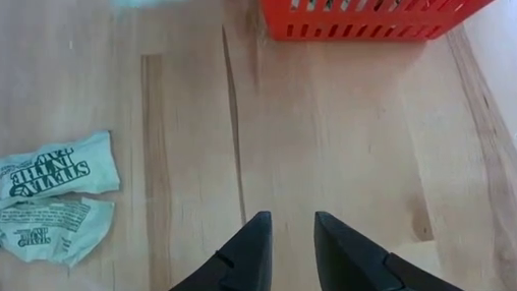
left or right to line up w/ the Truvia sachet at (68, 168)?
Left.
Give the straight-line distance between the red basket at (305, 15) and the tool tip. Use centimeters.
9.6 centimeters.
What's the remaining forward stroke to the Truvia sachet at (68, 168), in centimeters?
4.4 centimeters.
